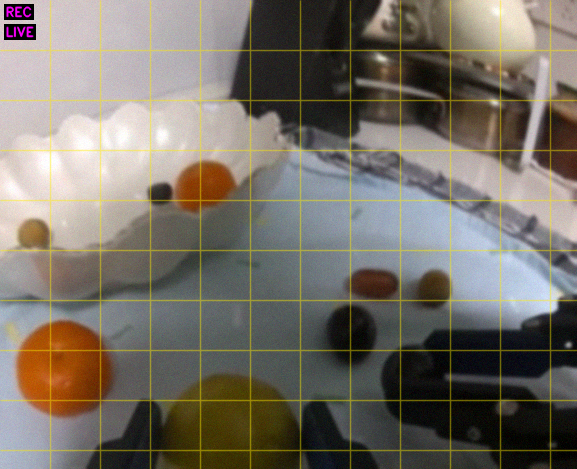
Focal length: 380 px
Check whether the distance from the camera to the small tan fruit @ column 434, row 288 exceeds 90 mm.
Yes
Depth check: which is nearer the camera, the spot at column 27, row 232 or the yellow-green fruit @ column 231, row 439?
That would be the yellow-green fruit @ column 231, row 439.
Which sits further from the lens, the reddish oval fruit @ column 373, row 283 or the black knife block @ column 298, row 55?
The more distant is the black knife block.
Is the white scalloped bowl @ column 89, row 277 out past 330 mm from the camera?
No
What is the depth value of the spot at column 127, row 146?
I'd estimate 358 mm.
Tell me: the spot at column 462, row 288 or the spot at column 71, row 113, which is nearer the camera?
It's the spot at column 462, row 288.
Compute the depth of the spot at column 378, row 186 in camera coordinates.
Close to 331 mm.
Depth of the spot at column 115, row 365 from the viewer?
168 mm.
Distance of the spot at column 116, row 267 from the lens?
It's 171 mm away.
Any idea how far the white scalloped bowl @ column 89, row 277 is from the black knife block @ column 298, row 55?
Close to 355 mm.
